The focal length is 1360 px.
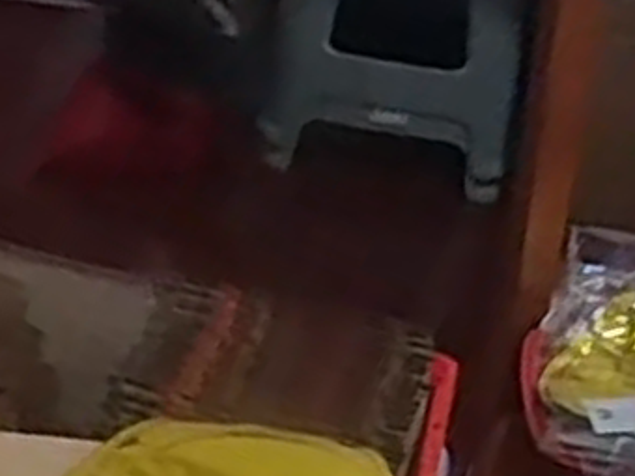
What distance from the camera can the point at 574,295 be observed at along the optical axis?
1.10 metres

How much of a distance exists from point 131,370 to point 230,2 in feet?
3.93

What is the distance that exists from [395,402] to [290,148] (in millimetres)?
1242

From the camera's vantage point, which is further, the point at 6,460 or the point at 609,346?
the point at 609,346

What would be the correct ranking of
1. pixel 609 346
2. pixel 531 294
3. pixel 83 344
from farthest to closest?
pixel 531 294 → pixel 609 346 → pixel 83 344

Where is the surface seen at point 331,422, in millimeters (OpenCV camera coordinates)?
(10, 128, 951)

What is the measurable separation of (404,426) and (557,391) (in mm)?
131

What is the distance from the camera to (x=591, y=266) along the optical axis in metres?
1.11

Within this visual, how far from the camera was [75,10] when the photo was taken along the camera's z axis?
2402 mm

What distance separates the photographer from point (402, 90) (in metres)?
2.15

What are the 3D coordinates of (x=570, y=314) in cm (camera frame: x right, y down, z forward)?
(20.2, 6.1, 108.7)

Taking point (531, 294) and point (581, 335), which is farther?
point (531, 294)

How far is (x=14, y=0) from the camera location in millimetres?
2469

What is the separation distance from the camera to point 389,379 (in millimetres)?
973

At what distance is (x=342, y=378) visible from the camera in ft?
3.18

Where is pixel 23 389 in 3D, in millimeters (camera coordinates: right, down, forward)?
(-162, 83, 758)

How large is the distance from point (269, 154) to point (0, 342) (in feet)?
4.75

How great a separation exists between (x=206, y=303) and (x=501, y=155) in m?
1.33

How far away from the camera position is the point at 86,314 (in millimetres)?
970

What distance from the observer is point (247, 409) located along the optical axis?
0.95m

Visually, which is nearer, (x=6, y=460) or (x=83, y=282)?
(x=6, y=460)

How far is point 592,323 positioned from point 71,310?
0.41 metres

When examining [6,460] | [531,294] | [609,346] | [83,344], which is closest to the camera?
[6,460]
